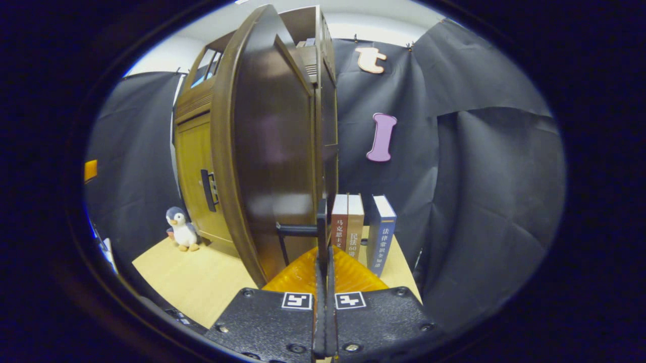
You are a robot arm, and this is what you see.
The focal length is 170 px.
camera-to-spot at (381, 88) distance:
66.9 cm
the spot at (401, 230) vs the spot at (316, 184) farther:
the spot at (401, 230)
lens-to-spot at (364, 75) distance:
65.0 cm
